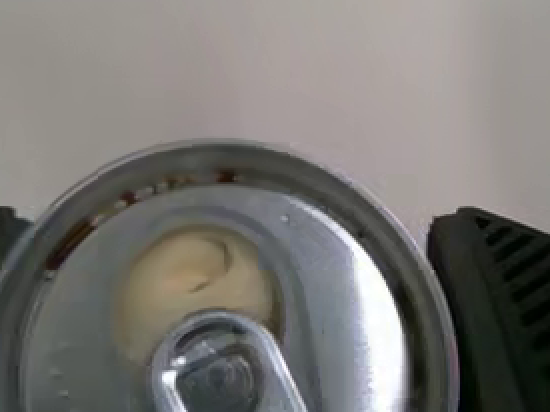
Q: What's the 3D distance the surface at (267,397) to the surface at (447,183), in m? A rough figure will do. Answer in JSON.
A: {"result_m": 0.16}
Q: Determine the distance from the surface at (203,231) to the surface at (233,63). I need it in m. A rough figure will do. Answer in JSON.
A: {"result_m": 0.16}
Q: Work out how far the surface at (407,107) is from the camera's viewpoint. I need it in m. A rough figure will do. Answer in JSON.
A: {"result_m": 0.25}
Q: The surface at (203,231) or the surface at (447,183), which one's closer? Answer in JSON.
A: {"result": "surface at (203,231)"}
